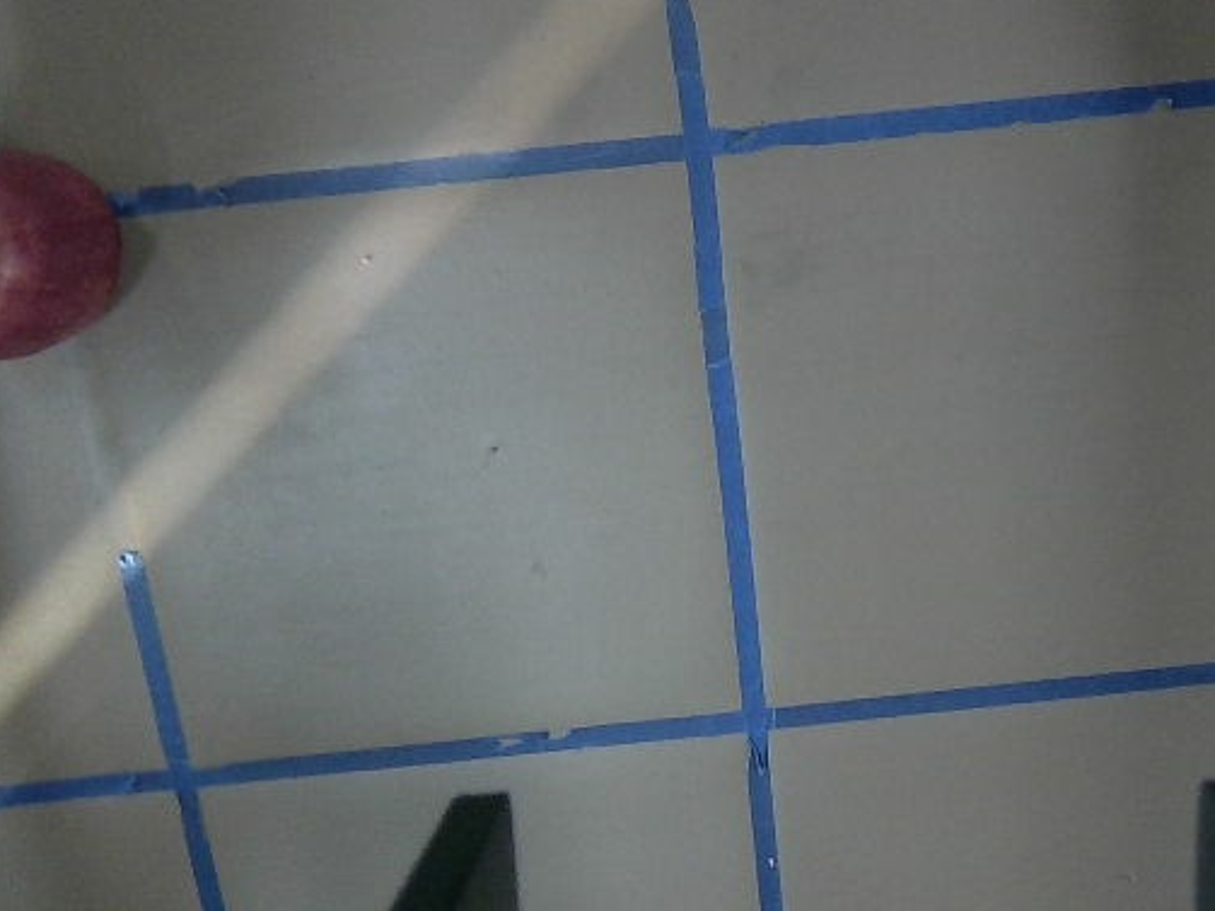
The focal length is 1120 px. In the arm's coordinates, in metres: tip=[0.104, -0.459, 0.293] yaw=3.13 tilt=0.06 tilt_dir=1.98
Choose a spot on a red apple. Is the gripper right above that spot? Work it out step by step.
Red apple: at (54, 240)
Going straight down, the gripper lands at: (778, 430)
Offset right in the image ~ -0.247 m
Offset up in the image ~ 0.081 m
Image right, in the arm's axes = (cos(yaw), sin(yaw)) = (cos(3.13), sin(3.13)) = (-1.000, 0.012)
Image up, in the arm's axes = (-sin(yaw), cos(yaw)) = (-0.012, -1.000)
Move = offset right * image right + offset up * image up = -0.247 * (-1.000, 0.012) + 0.081 * (-0.012, -1.000) = (0.246, -0.084) m
New position = tip + move = (0.104, -0.459) + (0.246, -0.084) = (0.350, -0.543) m
Length of the move = sqrt(0.246**2 + (-0.084)**2) = 0.260 m
Lined up (within 0.02 m)? 0.260 >= 0.02, so no
